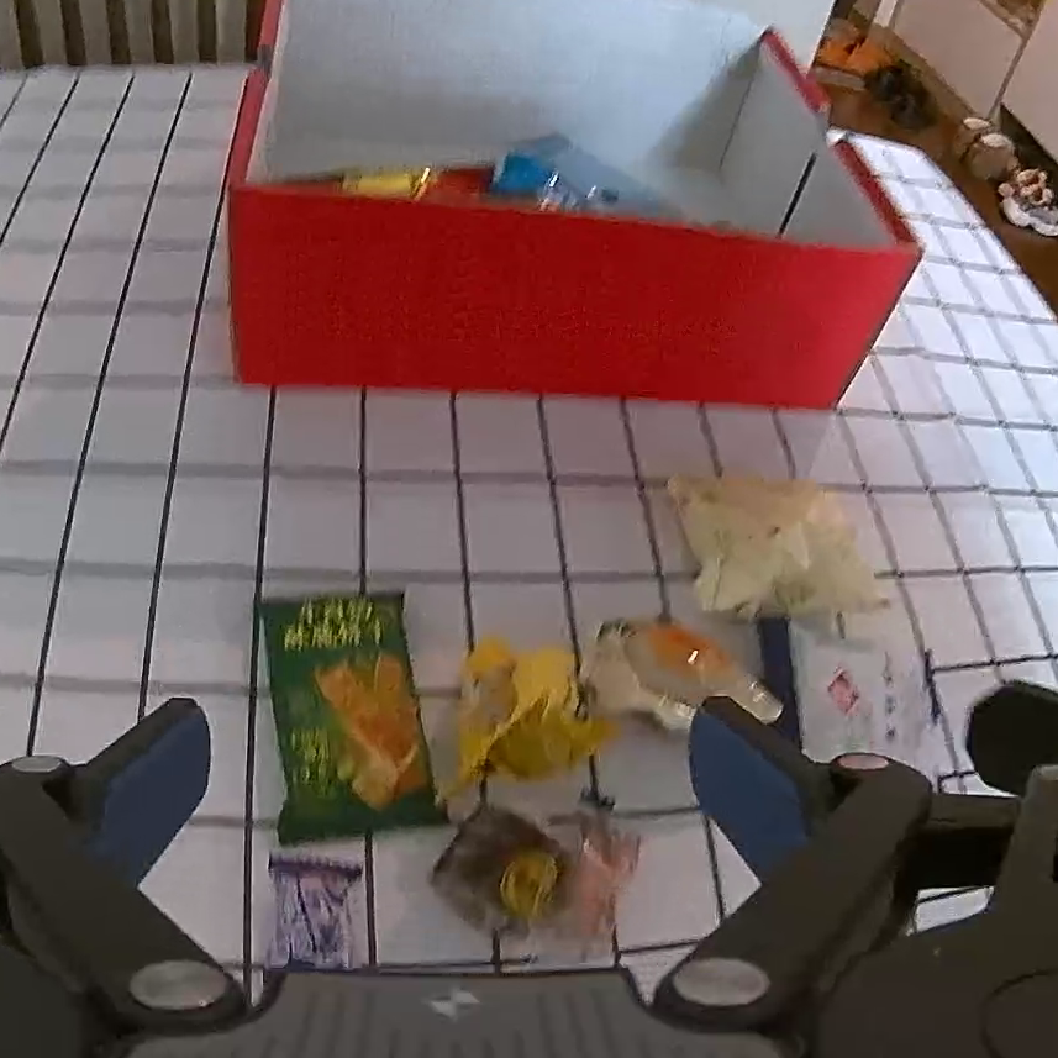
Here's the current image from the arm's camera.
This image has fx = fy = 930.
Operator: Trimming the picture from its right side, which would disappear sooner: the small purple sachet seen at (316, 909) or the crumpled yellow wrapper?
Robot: the crumpled yellow wrapper
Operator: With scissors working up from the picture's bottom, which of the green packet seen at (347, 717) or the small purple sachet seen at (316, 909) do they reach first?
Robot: the small purple sachet
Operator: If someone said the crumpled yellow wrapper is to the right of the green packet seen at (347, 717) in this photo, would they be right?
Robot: yes
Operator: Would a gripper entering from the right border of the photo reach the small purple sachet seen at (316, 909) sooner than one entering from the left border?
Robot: no
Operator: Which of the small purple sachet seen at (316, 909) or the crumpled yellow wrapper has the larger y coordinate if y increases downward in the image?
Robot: the small purple sachet
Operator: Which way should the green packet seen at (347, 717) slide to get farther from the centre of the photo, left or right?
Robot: left
